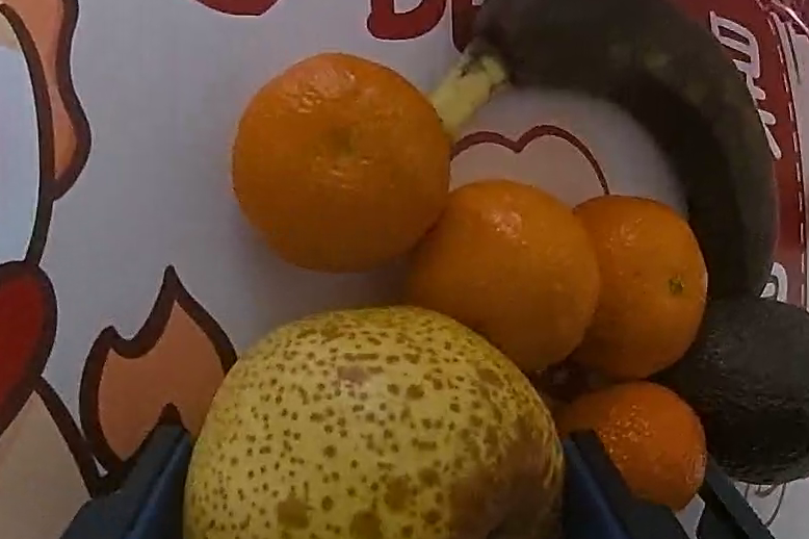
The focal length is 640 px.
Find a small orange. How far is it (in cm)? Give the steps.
Position in the image: (340, 151)
Edge pixels: (273, 79), (410, 248)
Size in the image = sqrt((410 - 273)^2 + (248 - 79)^2) = 218 px
True size: about 3.8 cm
Distance from the camera = focal length * true size / size in the image = 640 * 3.8 / 218 = 11.2 cm
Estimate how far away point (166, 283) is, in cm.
12.1
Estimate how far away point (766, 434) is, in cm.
14.8
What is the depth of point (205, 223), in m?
0.125
